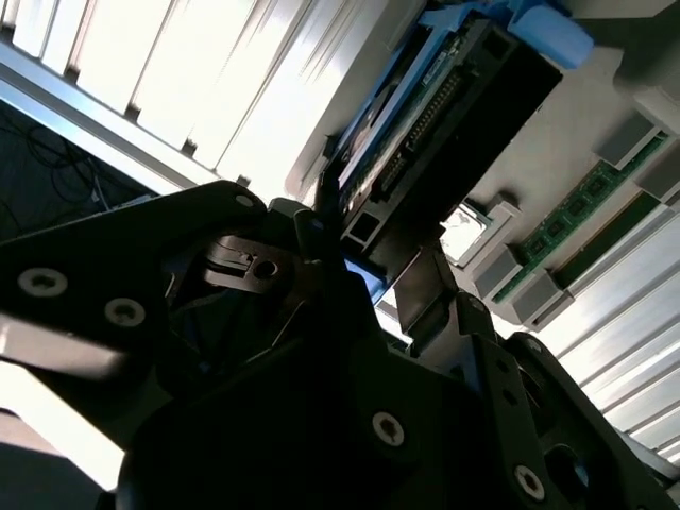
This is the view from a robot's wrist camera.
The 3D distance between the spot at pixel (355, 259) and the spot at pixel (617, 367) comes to 0.322 m.
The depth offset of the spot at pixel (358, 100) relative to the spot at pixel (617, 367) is -0.099 m.
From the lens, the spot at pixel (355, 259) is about 0.119 m away.
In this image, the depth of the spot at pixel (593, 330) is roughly 0.320 m.
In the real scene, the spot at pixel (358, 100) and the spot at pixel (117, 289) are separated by 0.198 m, point to point.
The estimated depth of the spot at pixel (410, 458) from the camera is 0.061 m.
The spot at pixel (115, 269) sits 0.073 m from the camera.
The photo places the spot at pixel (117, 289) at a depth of 0.069 m.
